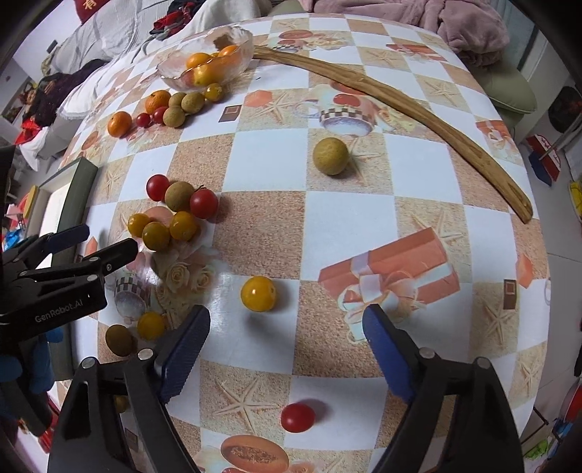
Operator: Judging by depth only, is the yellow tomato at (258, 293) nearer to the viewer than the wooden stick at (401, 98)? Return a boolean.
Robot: true
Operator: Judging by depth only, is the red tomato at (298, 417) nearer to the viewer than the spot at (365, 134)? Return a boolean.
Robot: true
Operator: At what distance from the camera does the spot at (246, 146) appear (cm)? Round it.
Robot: 18
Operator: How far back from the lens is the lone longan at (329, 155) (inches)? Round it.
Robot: 5
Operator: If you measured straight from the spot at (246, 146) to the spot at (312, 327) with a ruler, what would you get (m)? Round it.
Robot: 0.15
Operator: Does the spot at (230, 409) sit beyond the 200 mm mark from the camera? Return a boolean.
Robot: false
